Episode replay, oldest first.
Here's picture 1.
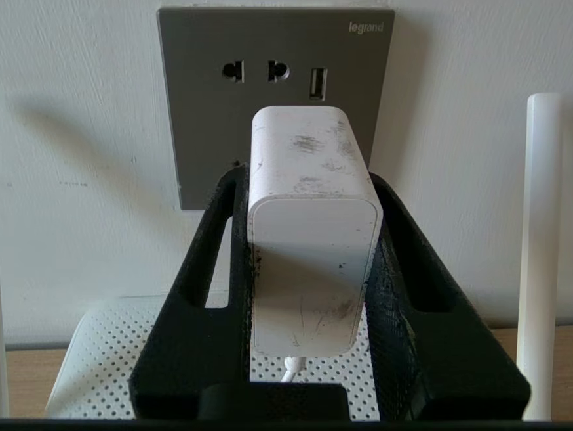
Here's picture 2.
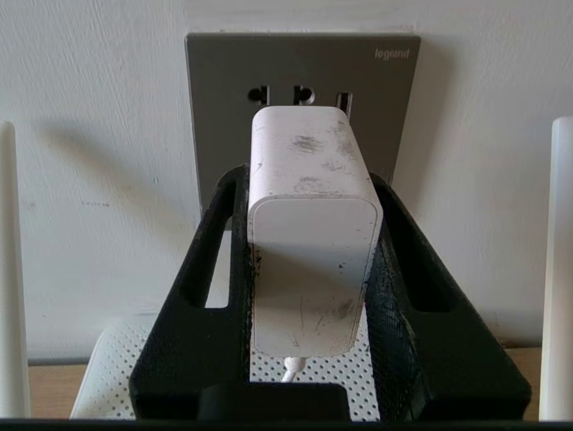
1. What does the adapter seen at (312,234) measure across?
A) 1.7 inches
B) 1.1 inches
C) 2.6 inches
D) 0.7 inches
B
